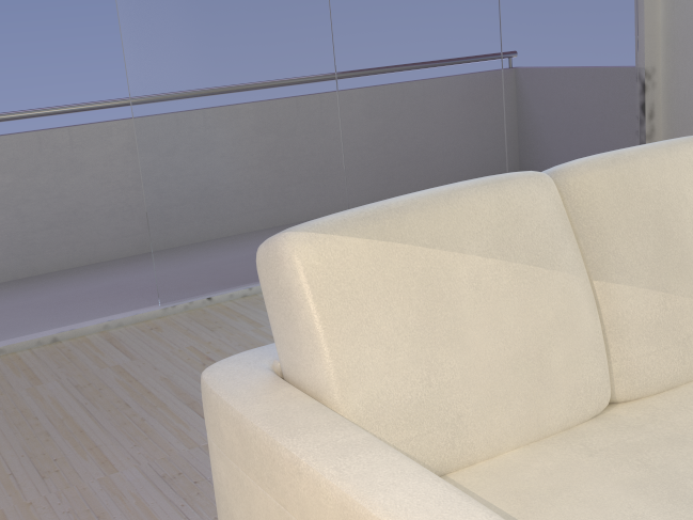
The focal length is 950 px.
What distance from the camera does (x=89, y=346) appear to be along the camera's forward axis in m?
3.83

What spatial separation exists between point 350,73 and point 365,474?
336 cm

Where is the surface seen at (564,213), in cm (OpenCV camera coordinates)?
(44, -10, 192)

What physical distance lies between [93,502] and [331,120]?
2.40 metres

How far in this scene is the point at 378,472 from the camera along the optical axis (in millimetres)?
1314

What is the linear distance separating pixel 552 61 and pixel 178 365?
2752 millimetres

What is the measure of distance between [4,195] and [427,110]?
86.0 inches

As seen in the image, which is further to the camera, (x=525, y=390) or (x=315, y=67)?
(x=315, y=67)

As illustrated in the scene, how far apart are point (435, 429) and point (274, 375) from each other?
304mm

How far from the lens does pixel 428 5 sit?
4620 millimetres

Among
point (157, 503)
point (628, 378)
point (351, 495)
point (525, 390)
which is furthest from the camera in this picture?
point (157, 503)

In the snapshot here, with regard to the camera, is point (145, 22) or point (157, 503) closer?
point (157, 503)

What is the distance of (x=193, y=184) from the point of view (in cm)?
416

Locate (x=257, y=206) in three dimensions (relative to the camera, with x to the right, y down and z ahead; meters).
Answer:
(-0.41, -0.24, 4.33)

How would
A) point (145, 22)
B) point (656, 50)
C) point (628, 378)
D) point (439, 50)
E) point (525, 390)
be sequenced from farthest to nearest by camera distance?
1. point (656, 50)
2. point (439, 50)
3. point (145, 22)
4. point (628, 378)
5. point (525, 390)

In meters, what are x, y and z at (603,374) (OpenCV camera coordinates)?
(0.51, 0.23, 1.89)

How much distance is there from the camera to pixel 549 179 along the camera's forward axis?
1928 millimetres

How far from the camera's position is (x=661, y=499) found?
1532 mm

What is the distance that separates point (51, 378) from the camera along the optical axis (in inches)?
138

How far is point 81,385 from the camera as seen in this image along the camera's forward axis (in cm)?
340

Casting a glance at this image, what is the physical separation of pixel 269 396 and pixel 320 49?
3.00 m

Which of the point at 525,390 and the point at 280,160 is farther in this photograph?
the point at 280,160

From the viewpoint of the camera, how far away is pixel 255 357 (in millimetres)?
1816
